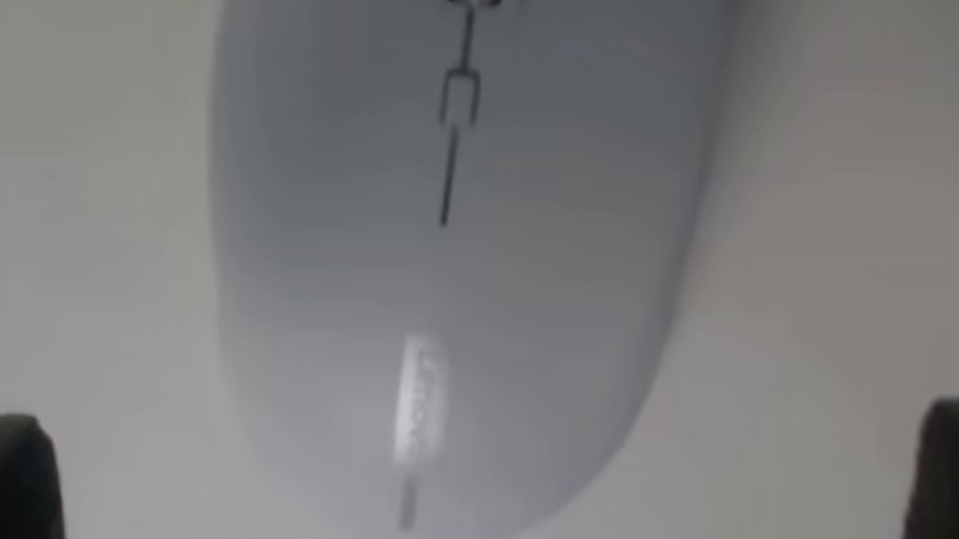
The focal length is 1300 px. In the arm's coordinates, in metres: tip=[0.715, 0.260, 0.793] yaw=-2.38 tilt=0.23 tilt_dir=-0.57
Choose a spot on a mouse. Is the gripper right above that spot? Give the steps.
Mouse: pixel (462, 138)
Going straight down, the gripper lands at: (471, 350)
Gap right in the image ≈ -0.001 m
Gap up in the image ≈ 0.025 m
Image right, in the arm's axes = (cos(yaw), sin(yaw)) = (cos(-2.38), sin(-2.38)) = (-0.724, -0.690)
Image up, in the arm's axes = (-sin(yaw), cos(yaw)) = (0.690, -0.724)
Move = gap right · image right + gap up · image up = -0.001 · (-0.724, -0.690) + 0.025 · (0.690, -0.724) = (0.018, -0.017) m
Goal = tip + move = (0.715, 0.260) + (0.018, -0.017) = (0.733, 0.243) m
Distance to move = √(0.018² + (-0.017)²) = 0.025 m
Lined up (within 0.02 m)? 0.025 ≥ 0.02, so no
